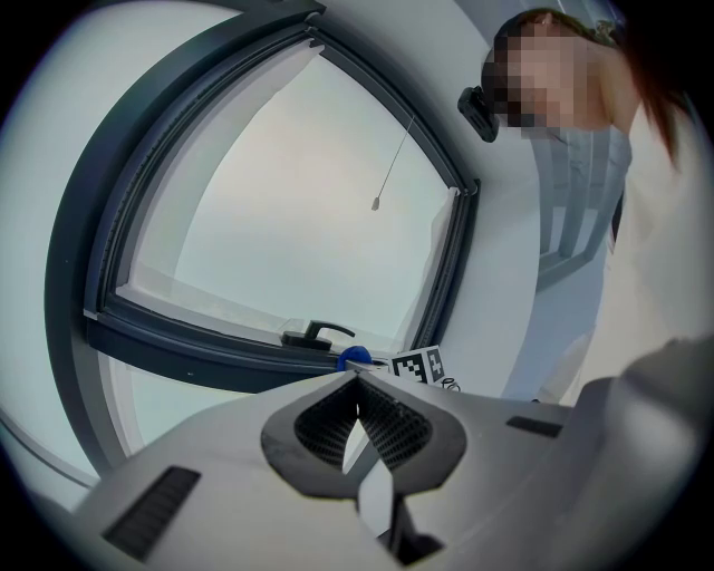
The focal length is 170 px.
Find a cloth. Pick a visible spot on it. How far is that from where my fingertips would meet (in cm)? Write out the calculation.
Where the fingertips would meet: pixel (367, 364), depth ≈ 11.0 cm
Cloth: pixel (354, 358), depth ≈ 35.3 cm
Ahead = object depth - fingertip depth = 35.3 - 11.0 = 24.3 cm
Right of the fingertips ≈ -1.1 cm
Down from the fingertips ≈ 10.4 cm
Distance = sqrt(ahead^2 + right^2 + down^2) = sqrt(24.3^2 + (-1.1)^2 + 10.4^2) = 26.5 cm
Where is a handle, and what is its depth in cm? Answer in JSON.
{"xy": [314, 329], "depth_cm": 35.4}
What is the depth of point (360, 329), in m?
0.470
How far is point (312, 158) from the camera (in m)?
0.311
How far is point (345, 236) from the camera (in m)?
0.392
